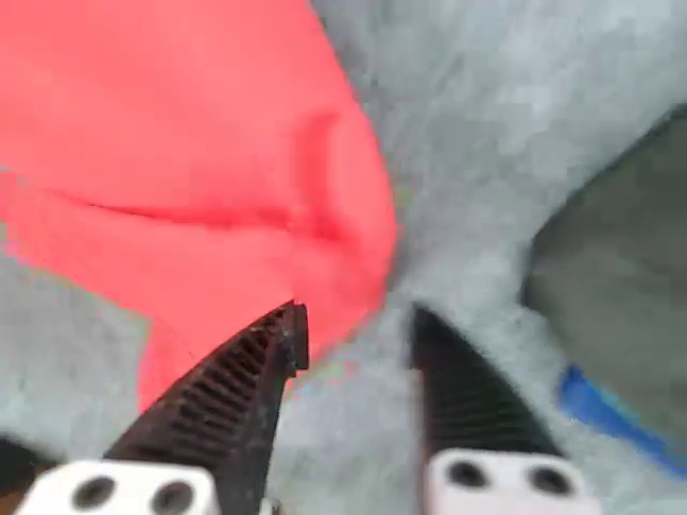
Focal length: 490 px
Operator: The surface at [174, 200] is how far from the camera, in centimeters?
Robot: The surface at [174, 200] sits about 19.8cm away.
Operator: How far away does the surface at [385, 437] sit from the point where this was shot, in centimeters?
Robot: I'd estimate 25.3cm.
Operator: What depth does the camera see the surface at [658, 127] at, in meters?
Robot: It's about 0.175m away.
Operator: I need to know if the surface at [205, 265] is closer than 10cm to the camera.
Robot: no
